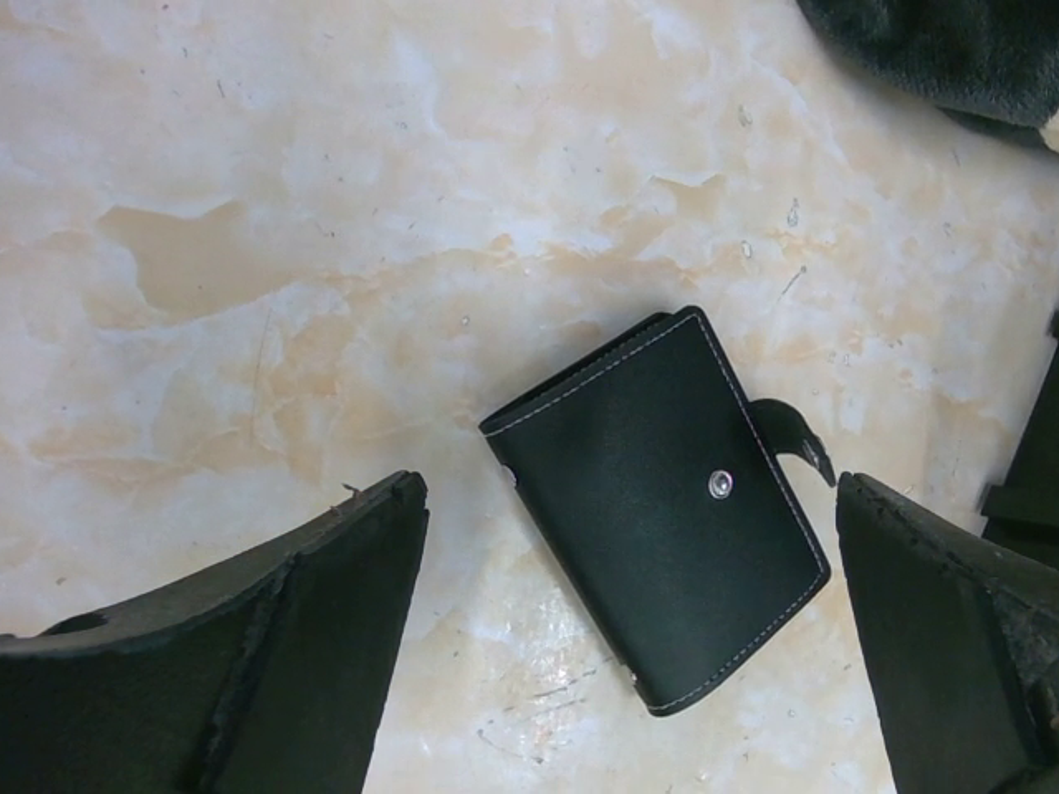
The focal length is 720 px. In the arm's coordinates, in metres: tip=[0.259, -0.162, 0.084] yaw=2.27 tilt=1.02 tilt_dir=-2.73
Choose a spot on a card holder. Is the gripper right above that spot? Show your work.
Card holder: at (639, 447)
Going straight down, the gripper lands at: (546, 480)
Offset right in the image ≈ 0.028 m
Offset up in the image ≈ 0.009 m
Image right, in the arm's axes = (cos(yaw), sin(yaw)) = (cos(2.27), sin(2.27)) = (-0.644, 0.765)
Image up, in the arm's axes = (-sin(yaw), cos(yaw)) = (-0.765, -0.644)
Move = offset right * image right + offset up * image up = 0.028 * (-0.644, 0.765) + 0.009 * (-0.765, -0.644) = (-0.025, 0.016) m
Target = tip + move = (0.259, -0.162) + (-0.025, 0.016) = (0.234, -0.146) m
Distance to move = sqrt((-0.025)^2 + 0.016^2) = 0.030 m
Lined up (within 0.02 m)? 0.030 >= 0.02, so no
